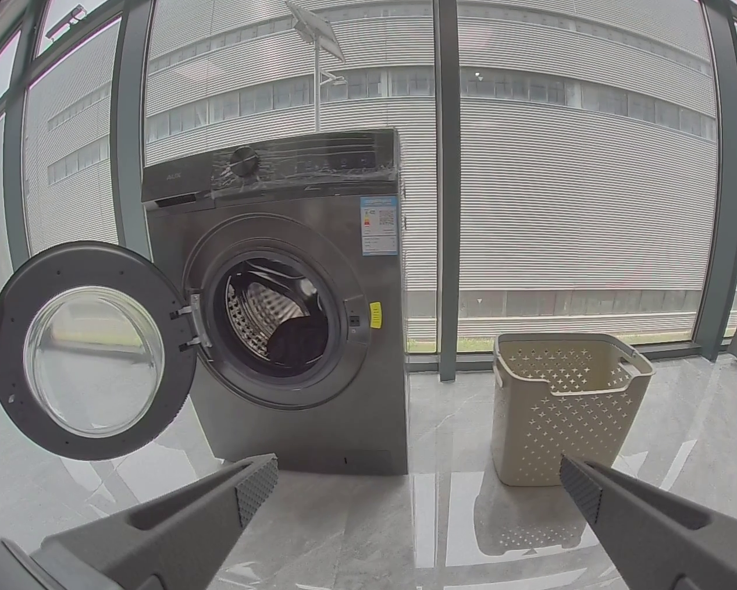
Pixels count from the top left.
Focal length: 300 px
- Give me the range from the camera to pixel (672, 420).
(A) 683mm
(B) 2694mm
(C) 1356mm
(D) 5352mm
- (A)
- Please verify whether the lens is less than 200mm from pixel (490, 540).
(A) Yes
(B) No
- (B)
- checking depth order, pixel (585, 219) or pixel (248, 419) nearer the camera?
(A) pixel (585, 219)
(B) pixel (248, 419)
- (B)
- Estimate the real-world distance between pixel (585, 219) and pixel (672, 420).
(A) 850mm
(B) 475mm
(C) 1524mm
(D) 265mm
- (A)
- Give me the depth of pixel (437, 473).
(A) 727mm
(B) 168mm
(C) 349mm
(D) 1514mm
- (A)
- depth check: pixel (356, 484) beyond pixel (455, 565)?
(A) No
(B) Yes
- (B)
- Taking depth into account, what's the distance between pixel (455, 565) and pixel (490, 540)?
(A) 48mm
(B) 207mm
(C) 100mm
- (C)
